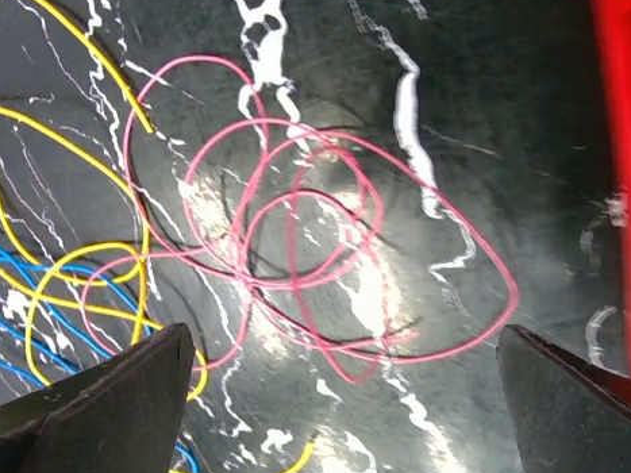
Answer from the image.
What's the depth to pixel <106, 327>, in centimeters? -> 26.7 cm
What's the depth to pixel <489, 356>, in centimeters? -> 19.8 cm
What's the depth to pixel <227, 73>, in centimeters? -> 18.6 cm
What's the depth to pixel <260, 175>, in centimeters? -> 19.9 cm
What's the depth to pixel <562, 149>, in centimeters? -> 15.8 cm
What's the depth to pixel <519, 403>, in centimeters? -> 12.8 cm
